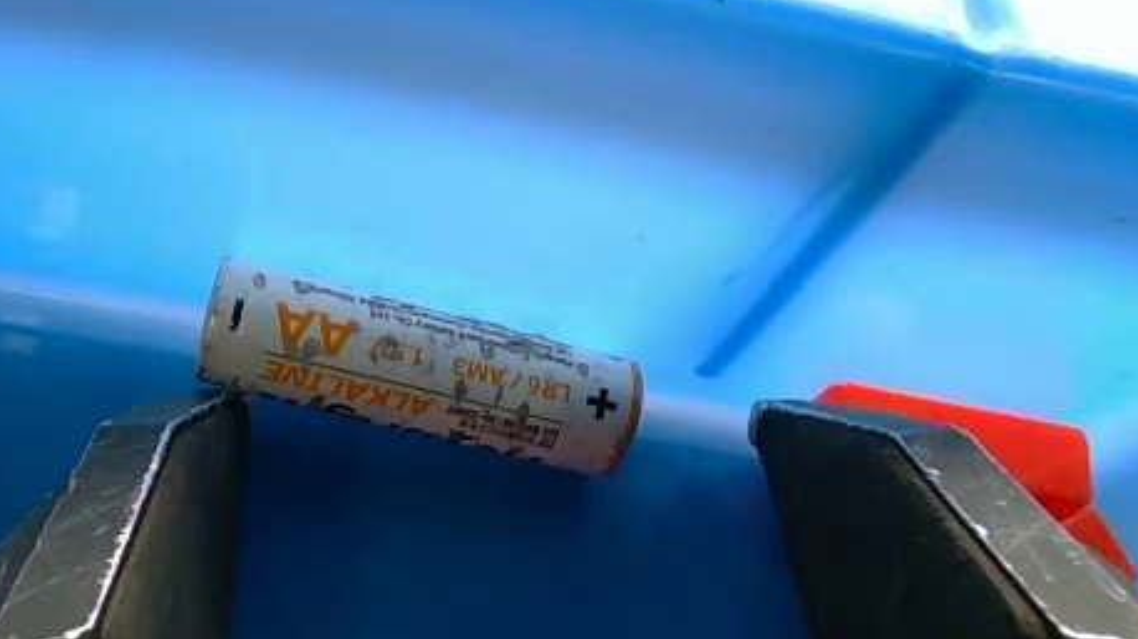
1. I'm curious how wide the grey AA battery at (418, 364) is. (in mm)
about 12 mm
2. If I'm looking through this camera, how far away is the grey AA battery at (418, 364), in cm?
about 10.0 cm
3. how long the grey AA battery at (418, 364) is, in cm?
about 4.6 cm
